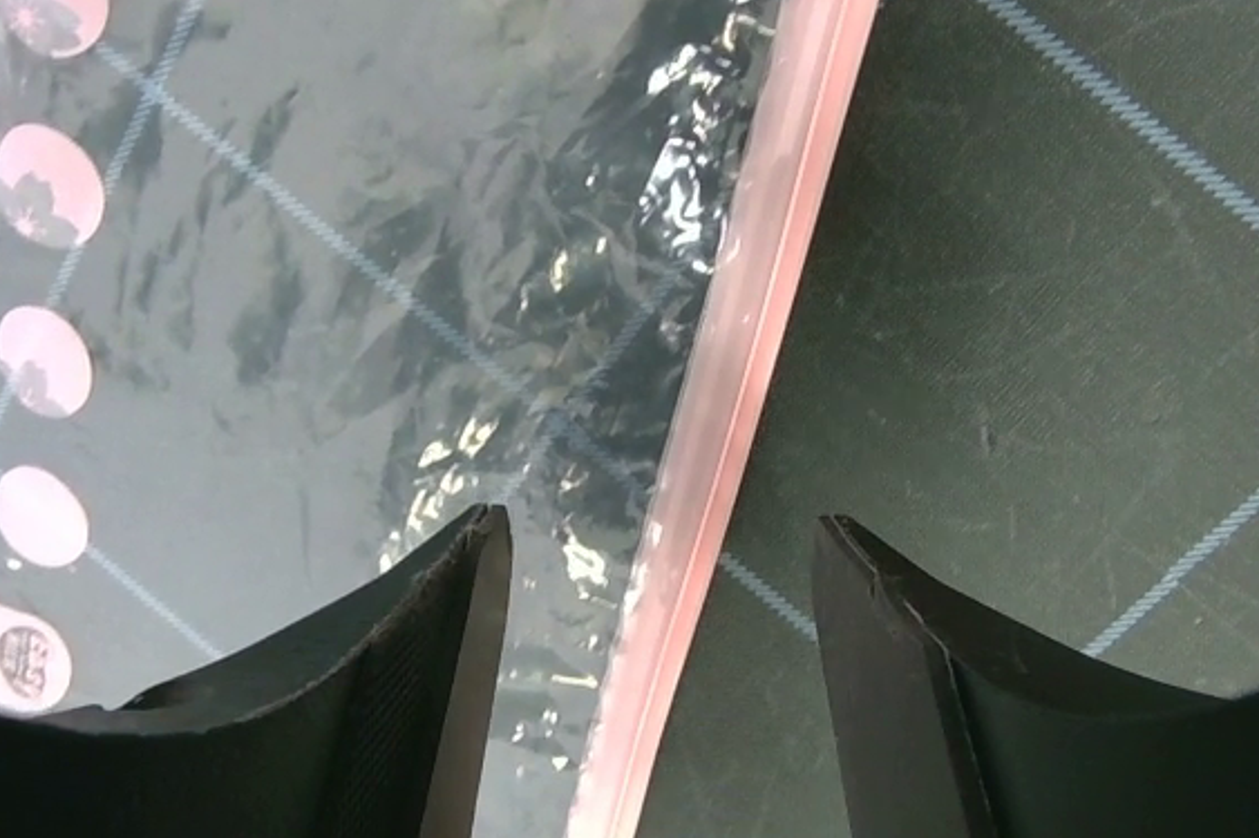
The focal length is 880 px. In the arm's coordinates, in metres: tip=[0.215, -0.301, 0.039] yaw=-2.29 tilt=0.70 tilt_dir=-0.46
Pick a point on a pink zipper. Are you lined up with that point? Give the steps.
Pink zipper: at (734, 374)
Where the gripper would land if lowered straight down: (691, 486)
Offset right in the image ~ 0.009 m
Offset up in the image ~ 0.024 m
Image right, in the arm's axes = (cos(yaw), sin(yaw)) = (cos(-2.29), sin(-2.29)) = (-0.659, -0.752)
Image up, in the arm's axes = (-sin(yaw), cos(yaw)) = (0.752, -0.659)
Move = offset right * image right + offset up * image up = 0.009 * (-0.659, -0.752) + 0.024 * (0.752, -0.659) = (0.012, -0.023) m
Goal = tip + move = (0.215, -0.301) + (0.012, -0.023) = (0.227, -0.324) m
Distance to move = sqrt(0.012**2 + (-0.023)**2) = 0.026 m
Lined up (within 0.02 m)? 0.026 >= 0.02, so no
